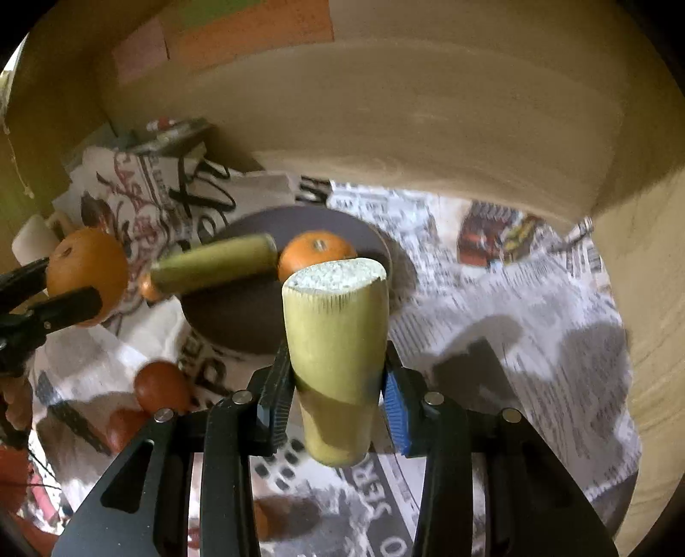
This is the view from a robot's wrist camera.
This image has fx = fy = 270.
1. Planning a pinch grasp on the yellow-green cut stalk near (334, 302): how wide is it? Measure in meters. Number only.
0.034
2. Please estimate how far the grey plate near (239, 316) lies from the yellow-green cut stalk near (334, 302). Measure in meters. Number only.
0.155
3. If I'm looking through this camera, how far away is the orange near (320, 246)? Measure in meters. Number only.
0.196
